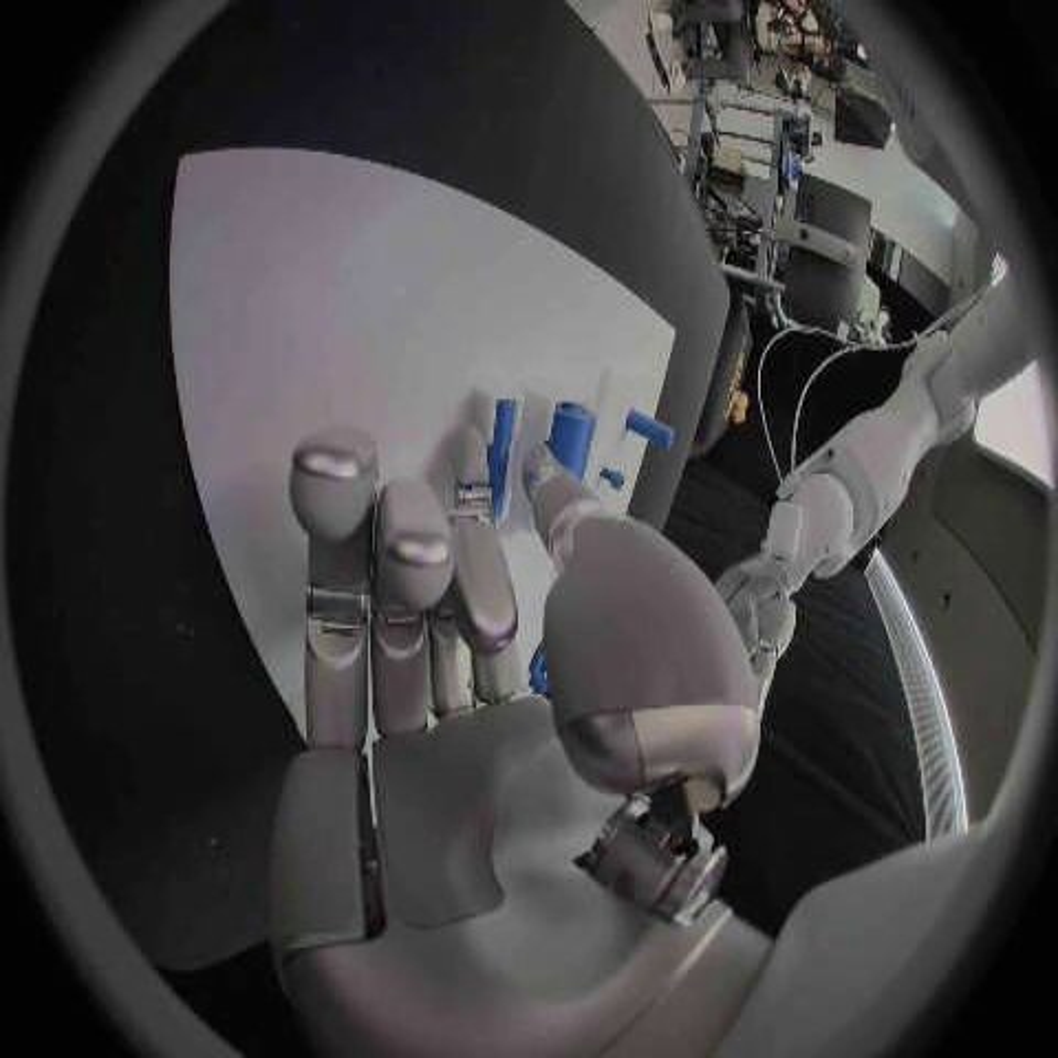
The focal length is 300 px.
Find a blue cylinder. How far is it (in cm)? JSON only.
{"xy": [571, 428], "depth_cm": 14.2}
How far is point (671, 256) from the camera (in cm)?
22.1
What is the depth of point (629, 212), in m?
0.155
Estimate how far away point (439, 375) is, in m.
0.112
